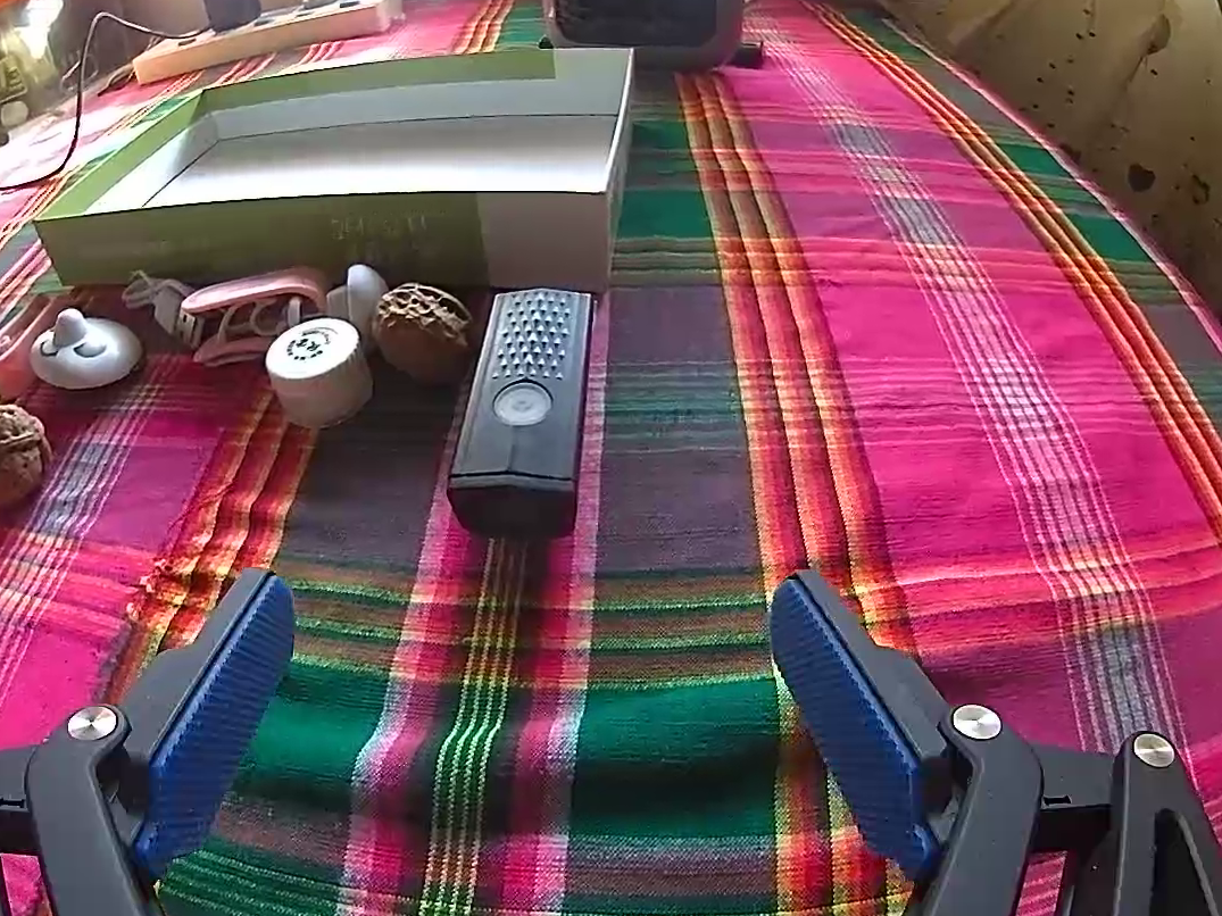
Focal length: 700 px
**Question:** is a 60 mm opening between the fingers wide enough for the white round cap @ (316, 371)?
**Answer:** yes

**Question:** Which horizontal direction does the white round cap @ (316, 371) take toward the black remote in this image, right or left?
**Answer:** right

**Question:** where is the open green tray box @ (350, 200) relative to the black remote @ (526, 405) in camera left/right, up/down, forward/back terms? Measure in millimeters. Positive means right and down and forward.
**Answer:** -55, -62, +52

